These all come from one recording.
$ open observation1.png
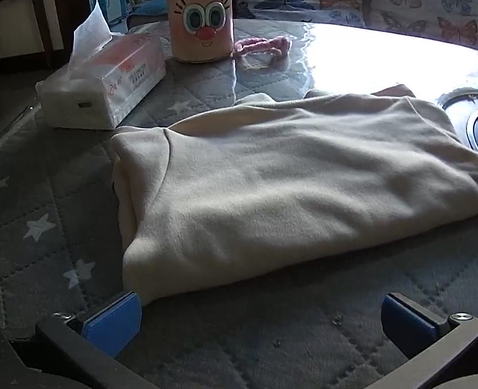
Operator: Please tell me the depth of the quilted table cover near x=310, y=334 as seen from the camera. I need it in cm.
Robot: ~17.7 centimeters.
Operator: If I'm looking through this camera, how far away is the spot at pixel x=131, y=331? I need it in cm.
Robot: ~12.6 centimeters.
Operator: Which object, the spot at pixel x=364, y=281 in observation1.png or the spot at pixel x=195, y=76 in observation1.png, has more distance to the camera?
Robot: The spot at pixel x=195, y=76 in observation1.png.
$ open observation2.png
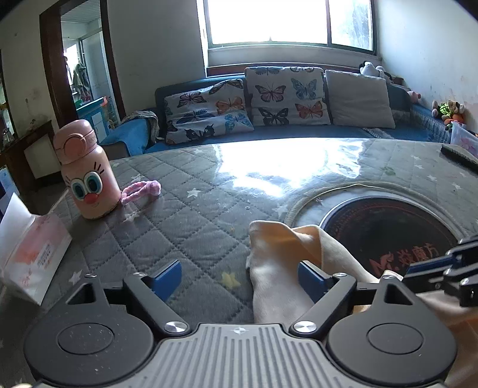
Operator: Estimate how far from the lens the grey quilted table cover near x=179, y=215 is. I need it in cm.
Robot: ~29.6 centimeters.
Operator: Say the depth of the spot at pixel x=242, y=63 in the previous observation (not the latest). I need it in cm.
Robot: ~44.6 centimeters.
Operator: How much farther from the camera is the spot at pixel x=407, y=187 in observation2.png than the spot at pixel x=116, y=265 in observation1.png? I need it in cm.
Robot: 9.3 centimeters.
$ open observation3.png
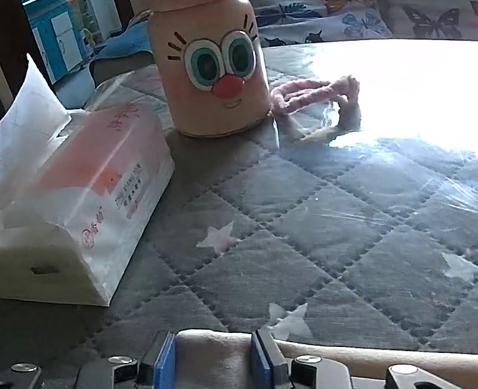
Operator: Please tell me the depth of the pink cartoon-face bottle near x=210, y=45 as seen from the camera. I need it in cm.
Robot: ~28.9 centimeters.
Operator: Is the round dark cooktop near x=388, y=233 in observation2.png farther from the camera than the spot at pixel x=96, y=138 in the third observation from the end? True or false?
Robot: False.
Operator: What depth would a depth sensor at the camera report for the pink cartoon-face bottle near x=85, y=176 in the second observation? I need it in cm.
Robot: ~25.8 centimeters.
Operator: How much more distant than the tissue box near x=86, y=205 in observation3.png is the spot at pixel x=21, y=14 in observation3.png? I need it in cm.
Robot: ~200.1 centimeters.
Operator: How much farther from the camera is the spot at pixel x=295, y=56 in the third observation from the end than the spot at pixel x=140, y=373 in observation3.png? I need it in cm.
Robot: 35.8 centimeters.
